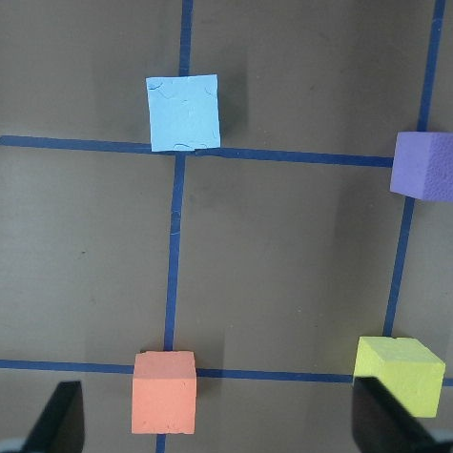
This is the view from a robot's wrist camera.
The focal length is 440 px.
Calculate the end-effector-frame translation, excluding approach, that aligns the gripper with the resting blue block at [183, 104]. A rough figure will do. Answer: Move 1 cm to the left and 14 cm up to align with the resting blue block at [183, 104].
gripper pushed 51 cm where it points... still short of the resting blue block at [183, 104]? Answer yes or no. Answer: no
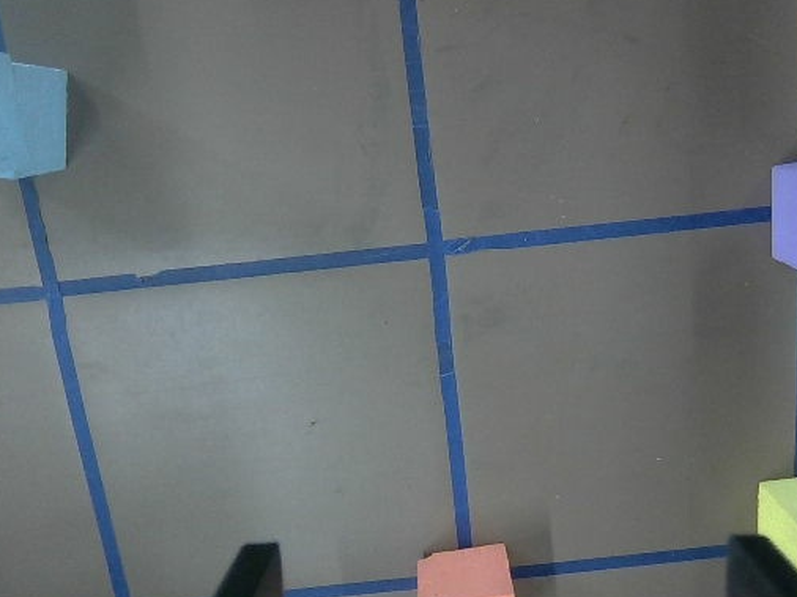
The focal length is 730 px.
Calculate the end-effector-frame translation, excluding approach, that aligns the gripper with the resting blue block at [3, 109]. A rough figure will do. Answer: Move 24 cm to the left and 13 cm up to align with the resting blue block at [3, 109].
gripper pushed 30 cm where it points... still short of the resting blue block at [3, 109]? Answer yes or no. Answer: no
